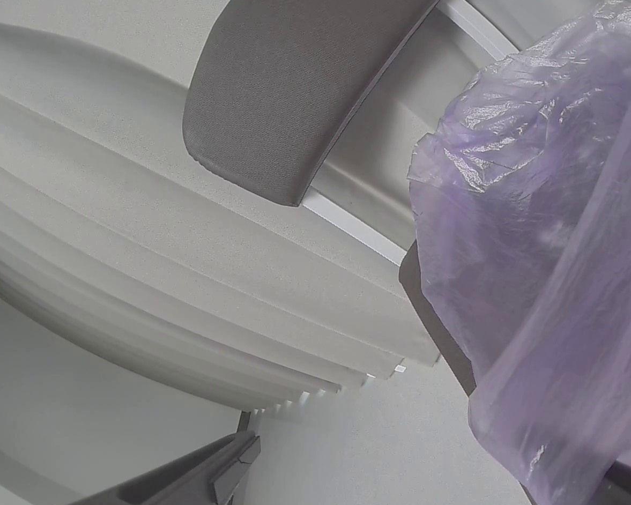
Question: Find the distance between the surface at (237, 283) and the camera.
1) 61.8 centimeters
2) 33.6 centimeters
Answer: 1)

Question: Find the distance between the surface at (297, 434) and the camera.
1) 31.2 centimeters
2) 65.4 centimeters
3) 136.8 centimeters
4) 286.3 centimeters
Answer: 3)

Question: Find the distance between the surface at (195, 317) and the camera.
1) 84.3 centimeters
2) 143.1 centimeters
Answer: 1)

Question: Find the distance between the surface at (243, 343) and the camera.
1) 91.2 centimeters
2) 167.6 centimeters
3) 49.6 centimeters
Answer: 1)

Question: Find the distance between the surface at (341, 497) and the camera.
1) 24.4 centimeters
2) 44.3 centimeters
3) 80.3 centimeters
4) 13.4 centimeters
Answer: 3)

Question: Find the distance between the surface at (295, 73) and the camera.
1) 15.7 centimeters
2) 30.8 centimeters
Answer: 2)

